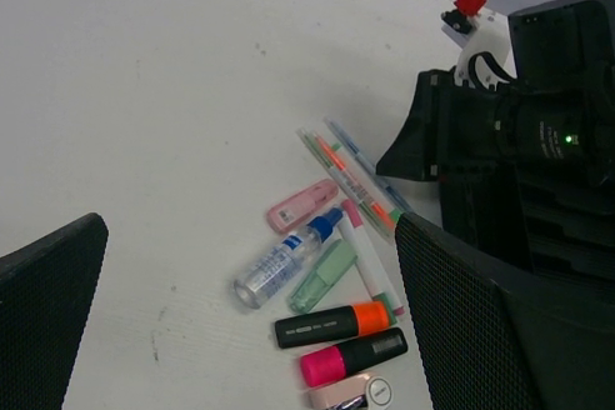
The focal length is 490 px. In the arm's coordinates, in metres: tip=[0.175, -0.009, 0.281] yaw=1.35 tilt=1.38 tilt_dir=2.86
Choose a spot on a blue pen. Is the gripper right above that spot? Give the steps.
Blue pen: pixel (334, 125)
Where the gripper would land: (148, 371)
Gap right in the image ≈ 0.172 m
Gap up in the image ≈ 0.262 m
Image right, in the arm's axes = (cos(yaw), sin(yaw)) = (cos(1.35), sin(1.35)) = (0.219, 0.976)
Image up, in the arm's axes = (-sin(yaw), cos(yaw)) = (-0.976, 0.219)
Move = gap right × image right + gap up × image up = 0.172 × (0.219, 0.976) + 0.262 × (-0.976, 0.219) = (-0.218, 0.225) m
Target = tip + move = (0.175, -0.009) + (-0.218, 0.225) = (-0.043, 0.216) m
Distance to move = √((-0.218)² + 0.225²) = 0.313 m
Lined up (within 0.02 m)? 0.313 ≥ 0.02, so no
